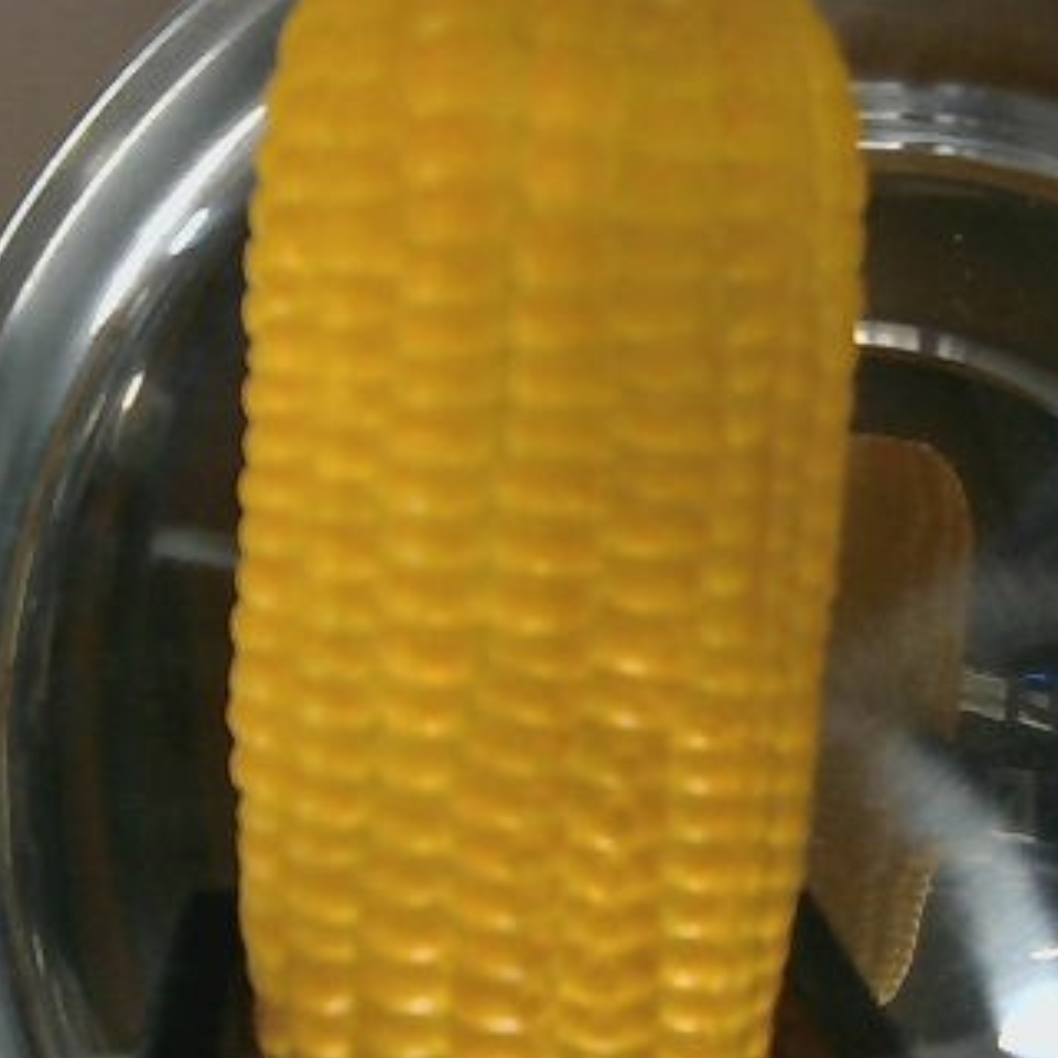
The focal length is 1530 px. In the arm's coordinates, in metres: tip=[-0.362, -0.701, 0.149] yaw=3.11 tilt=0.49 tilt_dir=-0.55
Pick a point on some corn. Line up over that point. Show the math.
Corn: pixel (560, 239)
Where the gripper would land: (484, 974)
Offset right in the image ≈ 0.025 m
Offset up in the image ≈ 0.066 m
Image right, in the arm's axes = (cos(yaw), sin(yaw)) = (cos(3.11), sin(3.11)) = (-1.000, 0.032)
Image up, in the arm's axes = (-sin(yaw), cos(yaw)) = (-0.032, -1.000)
Move = offset right · image right + offset up · image up = 0.025 · (-1.000, 0.032) + 0.066 · (-0.032, -1.000) = (-0.027, -0.065) m
Target = tip + move = (-0.362, -0.701) + (-0.027, -0.065) = (-0.389, -0.766) m
Length of the move = √((-0.027)² + (-0.065)²) = 0.070 m
Lined up already (within 0.02 m)? 0.070 ≥ 0.02, so no
